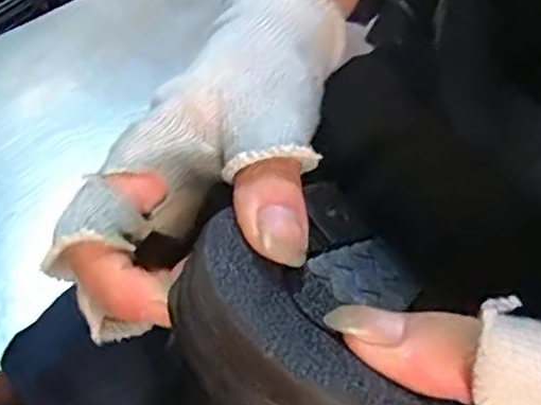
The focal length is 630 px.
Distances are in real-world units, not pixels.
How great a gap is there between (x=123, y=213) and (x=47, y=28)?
313 millimetres

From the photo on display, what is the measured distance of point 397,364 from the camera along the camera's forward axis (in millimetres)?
186

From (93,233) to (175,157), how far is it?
1.89 inches

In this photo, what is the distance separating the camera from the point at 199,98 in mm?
241

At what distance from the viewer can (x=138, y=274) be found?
0.21 m

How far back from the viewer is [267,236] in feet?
0.65

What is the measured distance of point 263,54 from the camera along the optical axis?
25.2 cm

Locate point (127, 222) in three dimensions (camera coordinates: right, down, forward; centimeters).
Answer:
(-5.1, 0.7, 21.8)

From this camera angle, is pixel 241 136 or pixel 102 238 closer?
pixel 102 238

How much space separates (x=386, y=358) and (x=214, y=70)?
123 mm

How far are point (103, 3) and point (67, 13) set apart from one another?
0.03 meters

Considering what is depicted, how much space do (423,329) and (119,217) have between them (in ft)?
0.34

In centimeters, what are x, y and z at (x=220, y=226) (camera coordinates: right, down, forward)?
(-1.7, 0.7, 20.1)

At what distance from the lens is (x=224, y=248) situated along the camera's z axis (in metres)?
0.20

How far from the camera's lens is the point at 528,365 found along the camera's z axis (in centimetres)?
17.7

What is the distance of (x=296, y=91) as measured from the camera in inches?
9.63

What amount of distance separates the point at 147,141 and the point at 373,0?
7.34 inches

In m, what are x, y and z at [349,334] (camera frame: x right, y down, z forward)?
(0.021, 0.038, 0.190)

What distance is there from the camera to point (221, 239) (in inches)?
7.78

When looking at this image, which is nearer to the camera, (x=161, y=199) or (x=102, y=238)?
(x=102, y=238)
